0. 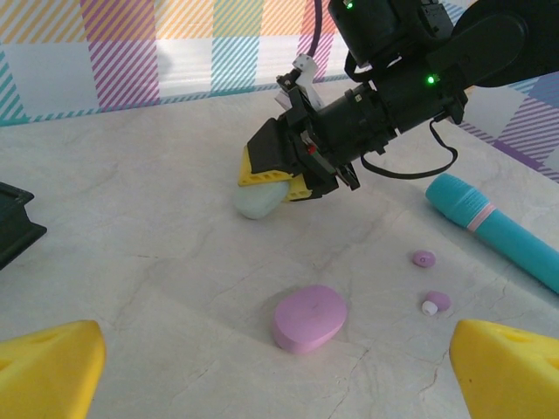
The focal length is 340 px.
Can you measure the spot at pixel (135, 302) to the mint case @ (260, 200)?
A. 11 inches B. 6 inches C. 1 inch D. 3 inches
B
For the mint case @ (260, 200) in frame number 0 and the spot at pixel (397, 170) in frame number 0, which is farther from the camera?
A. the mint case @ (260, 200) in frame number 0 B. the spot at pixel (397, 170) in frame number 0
B
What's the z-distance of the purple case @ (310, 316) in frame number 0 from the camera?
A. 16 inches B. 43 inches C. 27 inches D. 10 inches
D
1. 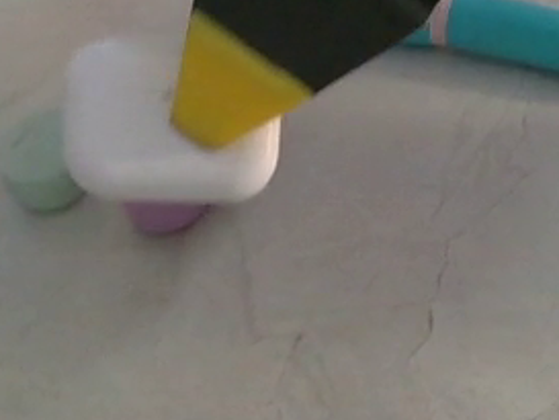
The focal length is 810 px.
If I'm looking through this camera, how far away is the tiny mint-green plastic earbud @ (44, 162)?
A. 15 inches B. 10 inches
A
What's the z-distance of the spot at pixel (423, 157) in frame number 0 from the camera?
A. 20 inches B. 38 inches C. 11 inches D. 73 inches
A
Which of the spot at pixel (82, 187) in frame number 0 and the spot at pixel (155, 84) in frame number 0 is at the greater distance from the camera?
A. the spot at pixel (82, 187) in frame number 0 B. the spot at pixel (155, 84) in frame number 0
B
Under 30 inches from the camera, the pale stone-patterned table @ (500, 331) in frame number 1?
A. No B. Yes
B
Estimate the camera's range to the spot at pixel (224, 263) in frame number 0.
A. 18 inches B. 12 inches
B
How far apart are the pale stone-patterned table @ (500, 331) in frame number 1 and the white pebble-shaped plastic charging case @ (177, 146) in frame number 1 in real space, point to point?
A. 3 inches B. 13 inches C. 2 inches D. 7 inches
D
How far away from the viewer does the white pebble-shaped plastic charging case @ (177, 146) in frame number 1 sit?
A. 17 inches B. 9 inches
B
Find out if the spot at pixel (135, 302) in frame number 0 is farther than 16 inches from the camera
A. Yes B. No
B
